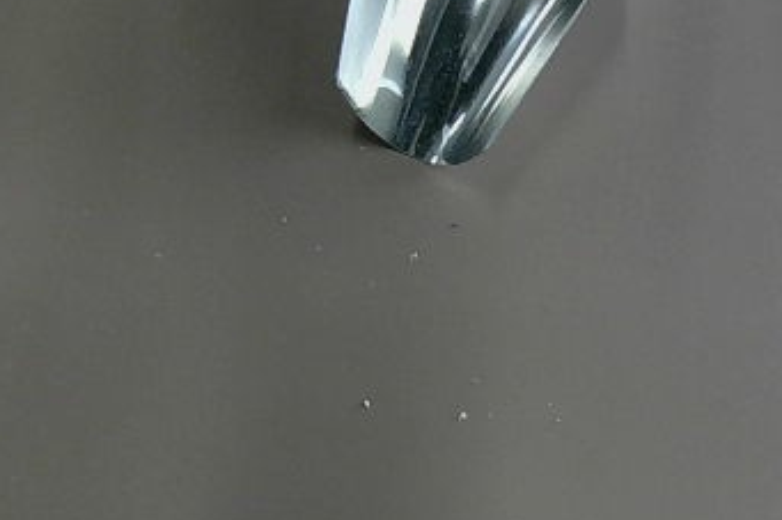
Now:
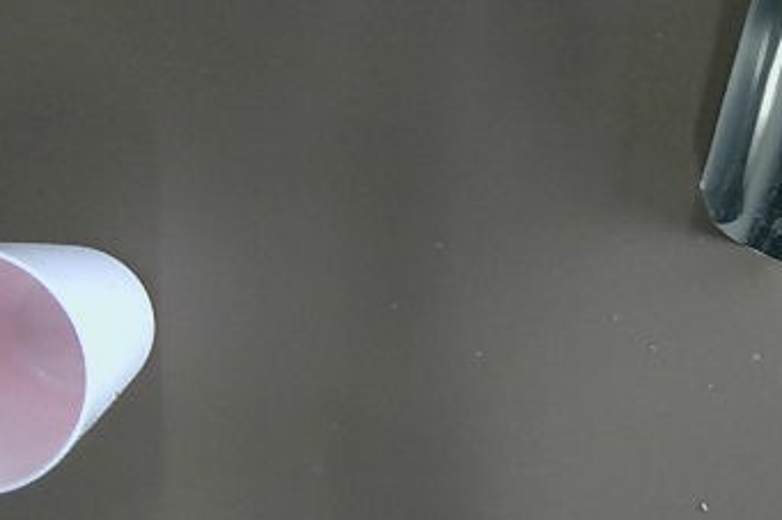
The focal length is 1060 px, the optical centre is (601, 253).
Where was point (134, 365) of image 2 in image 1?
out of view
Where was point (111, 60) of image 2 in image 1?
out of view
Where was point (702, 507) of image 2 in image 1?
[365, 405]
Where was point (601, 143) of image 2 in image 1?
[274, 64]
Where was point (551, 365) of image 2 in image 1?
[224, 266]
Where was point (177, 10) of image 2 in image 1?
out of view
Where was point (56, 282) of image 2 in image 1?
out of view
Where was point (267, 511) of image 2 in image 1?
out of view
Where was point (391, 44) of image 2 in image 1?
out of view
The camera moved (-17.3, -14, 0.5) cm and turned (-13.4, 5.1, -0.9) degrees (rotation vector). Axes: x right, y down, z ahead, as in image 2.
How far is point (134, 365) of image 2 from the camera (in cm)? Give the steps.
Same point in image 1: out of view, so can't triangulate
Depth by eye ≈ 37.3 cm
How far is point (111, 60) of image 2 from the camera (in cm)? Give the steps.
Same point in image 1: out of view, so can't triangulate
Depth by eye ≈ 38.2 cm
